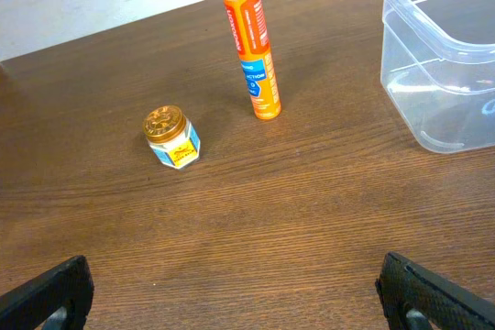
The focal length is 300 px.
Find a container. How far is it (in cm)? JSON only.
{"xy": [269, 101], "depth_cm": 29.0}
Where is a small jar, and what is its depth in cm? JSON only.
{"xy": [169, 129], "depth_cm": 26.2}
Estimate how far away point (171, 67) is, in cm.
42.2
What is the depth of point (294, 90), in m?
0.324
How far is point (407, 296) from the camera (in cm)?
8.0
